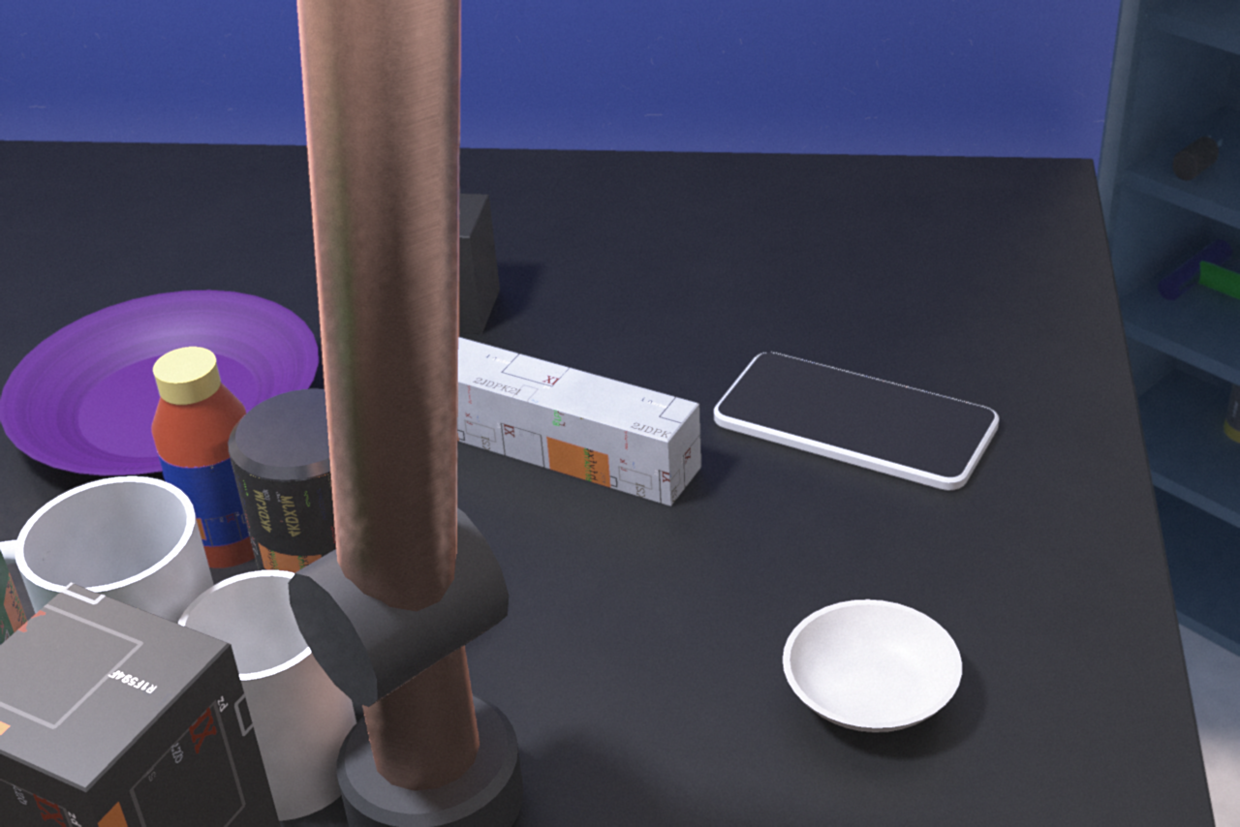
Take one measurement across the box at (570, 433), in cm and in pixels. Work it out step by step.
Actual size ≈ 5.6 cm
Edge pixels: (560, 472), (587, 373)
Apparent size = √((587 − 560)² + (472 − 373)²) = 103 px
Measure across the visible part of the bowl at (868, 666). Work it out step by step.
Actual size ≈ 8.0 cm
Edge pixels: (784, 666), (961, 666)
Apparent size = 961 − 784 = 177 px
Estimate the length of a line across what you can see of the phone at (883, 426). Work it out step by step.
Actual size ≈ 14.6 cm
Edge pixels: (734, 385), (982, 453)
Apparent size = √((982 − 734)² + (453 − 385)²) = 257 px
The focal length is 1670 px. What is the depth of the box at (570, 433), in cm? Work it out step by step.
Depth = focal length × actual size / apparent size = 1670 × 5.6 / 103 = 90.8 cm
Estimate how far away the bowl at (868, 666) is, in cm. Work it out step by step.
Depth = focal length × actual size / apparent size = 1670 × 8.0 / 177 = 75.5 cm
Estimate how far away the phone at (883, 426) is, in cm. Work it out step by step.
Depth = focal length × actual size / apparent size = 1670 × 14.6 / 257 = 94.9 cm
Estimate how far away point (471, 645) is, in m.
0.812
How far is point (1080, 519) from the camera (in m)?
0.861
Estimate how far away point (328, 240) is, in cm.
51.2
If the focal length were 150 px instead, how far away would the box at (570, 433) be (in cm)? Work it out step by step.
Depth = focal length × actual size / apparent size = 150 × 5.6 / 103 = 8.2 cm
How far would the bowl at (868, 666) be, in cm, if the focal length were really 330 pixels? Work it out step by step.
Depth = focal length × actual size / apparent size = 330 × 8.0 / 177 = 14.9 cm
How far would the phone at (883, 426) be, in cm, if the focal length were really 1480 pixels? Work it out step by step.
Depth = focal length × actual size / apparent size = 1480 × 14.6 / 257 = 84.1 cm
